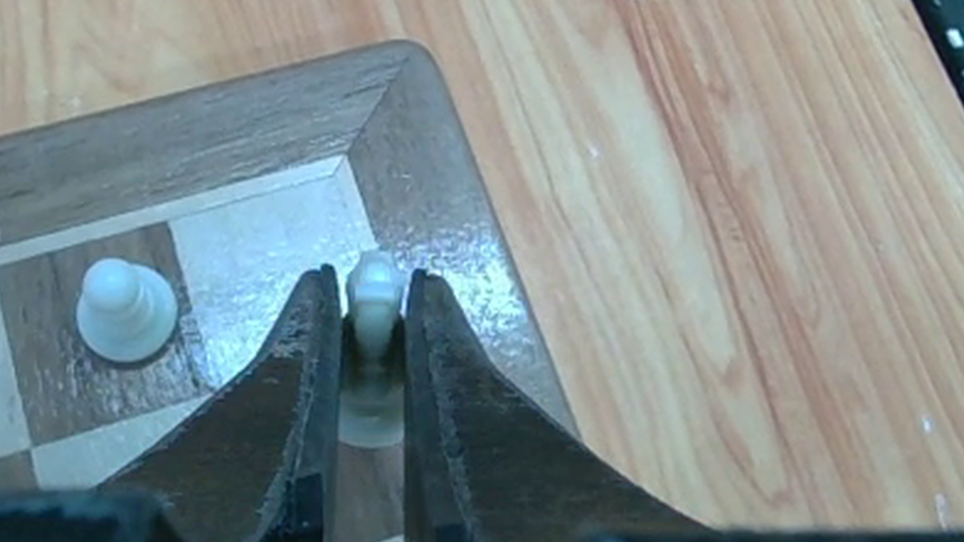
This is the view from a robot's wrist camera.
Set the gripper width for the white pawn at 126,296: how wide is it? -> 1.5 cm.
